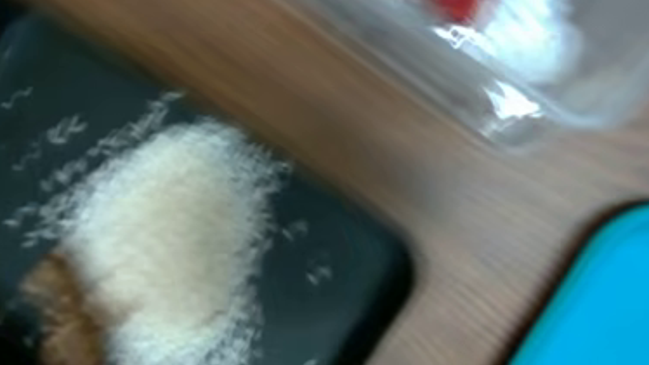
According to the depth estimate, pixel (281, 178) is 12.3 inches from the camera.
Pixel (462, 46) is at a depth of 10.7 inches.
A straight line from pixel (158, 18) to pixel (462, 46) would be 6.4 inches long.
